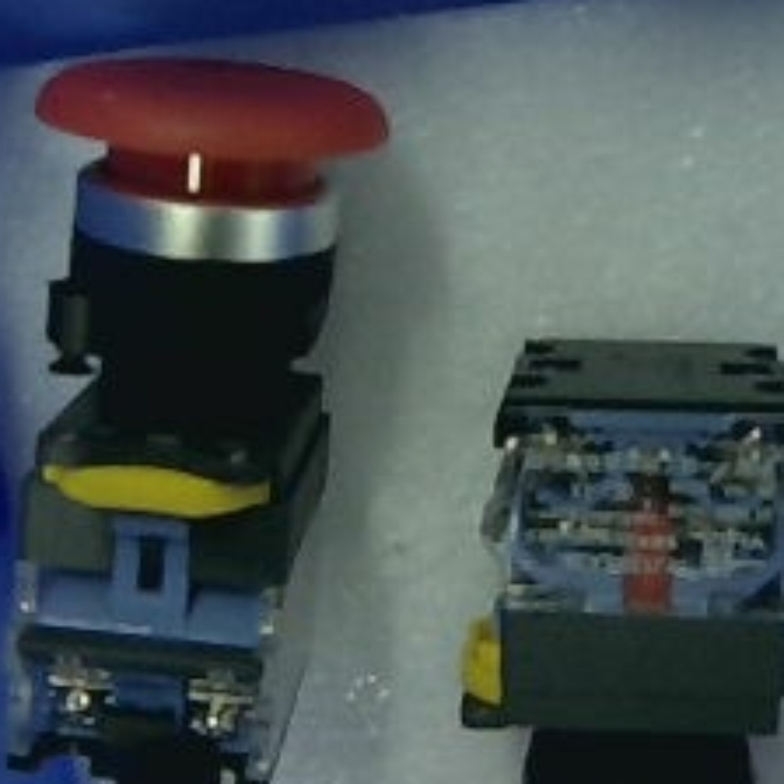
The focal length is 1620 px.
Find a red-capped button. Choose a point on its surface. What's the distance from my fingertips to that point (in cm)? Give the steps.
Where the fingertips would meet: at (674, 780), depth ≈ 16.0 cm
Red-capped button: at (215, 131), depth ≈ 17.4 cm
Ahead = object depth - fingertip depth = 17.4 - 16.0 = 1.4 cm
Right of the fingertips ≈ -4.8 cm
Down from the fingertips ≈ -6.5 cm
Total distance = sqrt(ahead^2 + right^2 + down^2) = sqrt(1.4^2 + (-4.8)^2 + (-6.5)^2) = 8.2 cm
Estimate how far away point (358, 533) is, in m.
0.214
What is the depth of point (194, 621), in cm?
18.0
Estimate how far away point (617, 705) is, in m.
0.185
